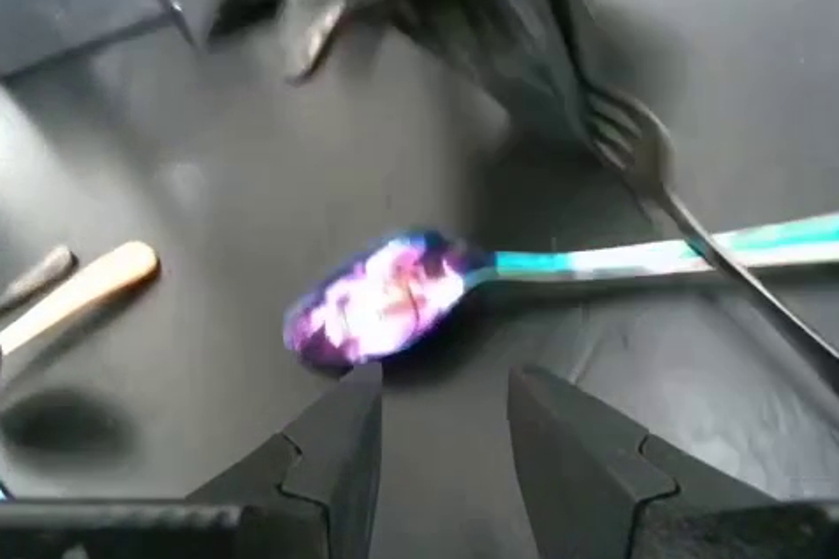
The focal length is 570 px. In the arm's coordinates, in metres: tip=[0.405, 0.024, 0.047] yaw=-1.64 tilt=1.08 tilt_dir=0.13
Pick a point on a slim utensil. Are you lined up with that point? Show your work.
Slim utensil: at (125, 266)
Going straight down, the gripper lands at: (492, 477)
Offset right in the image ≈ -0.133 m
Offset up in the image ≈ 0.097 m
Image right, in the arm's axes = (cos(yaw), sin(yaw)) = (cos(-1.64), sin(-1.64)) = (-0.069, -0.998)
Image up, in the arm's axes = (-sin(yaw), cos(yaw)) = (0.998, -0.069)
Move = offset right * image right + offset up * image up = -0.133 * (-0.069, -0.998) + 0.097 * (0.998, -0.069) = (0.106, 0.126) m
New position = tip + move = (0.405, 0.024) + (0.106, 0.126) = (0.511, 0.150) m
Length of the move = sqrt(0.106^2 + 0.126^2) = 0.165 m
Lined up (within 0.02 m)? 0.165 >= 0.02, so no
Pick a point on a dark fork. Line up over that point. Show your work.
Dark fork: at (630, 139)
Going straight down, the gripper lands at: (492, 477)
Offset right in the image ≈ 0.061 m
Offset up in the image ≈ 0.106 m
Image right, in the arm's axes = (cos(yaw), sin(yaw)) = (cos(-1.64), sin(-1.64)) = (-0.069, -0.998)
Image up, in the arm's axes = (-sin(yaw), cos(yaw)) = (0.998, -0.069)
Move = offset right * image right + offset up * image up = 0.061 * (-0.069, -0.998) + 0.106 * (0.998, -0.069) = (0.102, -0.068) m
New position = tip + move = (0.405, 0.024) + (0.102, -0.068) = (0.507, -0.044) m
Length of the move = sqrt(0.102^2 + (-0.068)^2) = 0.123 m
Lined up before the move (within 0.02 m)? 0.123 >= 0.02, so no
